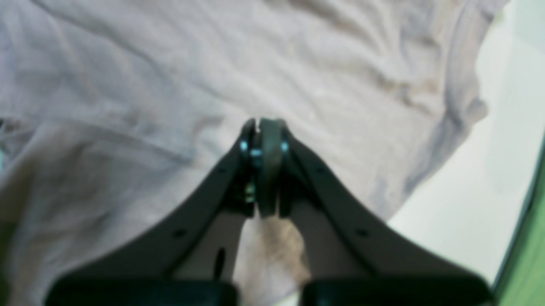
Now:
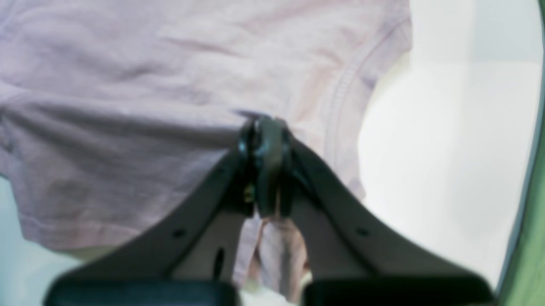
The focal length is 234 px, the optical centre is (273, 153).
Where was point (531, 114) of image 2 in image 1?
out of view
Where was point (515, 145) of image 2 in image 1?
out of view
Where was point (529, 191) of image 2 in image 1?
out of view
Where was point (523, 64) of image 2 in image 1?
out of view
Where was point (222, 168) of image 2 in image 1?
on the gripper
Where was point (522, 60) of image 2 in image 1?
out of view
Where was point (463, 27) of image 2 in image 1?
out of view
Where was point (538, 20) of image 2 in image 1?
out of view
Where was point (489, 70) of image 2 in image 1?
out of view
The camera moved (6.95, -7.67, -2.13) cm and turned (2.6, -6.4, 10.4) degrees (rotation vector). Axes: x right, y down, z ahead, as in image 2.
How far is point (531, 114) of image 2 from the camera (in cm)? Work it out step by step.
In image 1: out of view, so can't triangulate
Depth by eye ≈ 22.9 cm
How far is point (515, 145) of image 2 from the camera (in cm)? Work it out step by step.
In image 1: out of view, so can't triangulate
Depth by eye ≈ 22.4 cm
